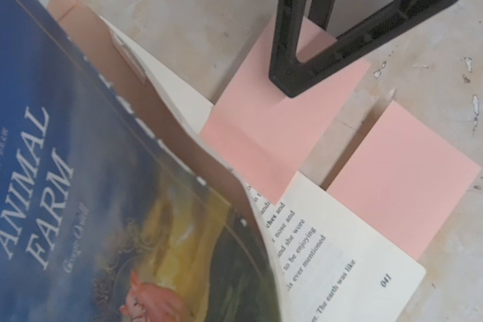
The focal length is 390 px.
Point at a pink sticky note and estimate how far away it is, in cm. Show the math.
Pixel: (402, 182)
Opposite edges: (371, 225), (438, 135)
Apparent span = sqrt((438 - 371)^2 + (225 - 135)^2) = 112 px
Real span ≈ 5.1 cm
Distance = focal length * real span / apparent span = 390 * 5.1 / 112 = 17.8 cm
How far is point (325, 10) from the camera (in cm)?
18.4
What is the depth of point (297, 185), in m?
0.18
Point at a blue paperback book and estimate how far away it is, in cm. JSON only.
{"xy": [105, 263], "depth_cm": 18.1}
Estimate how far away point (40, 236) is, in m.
0.19
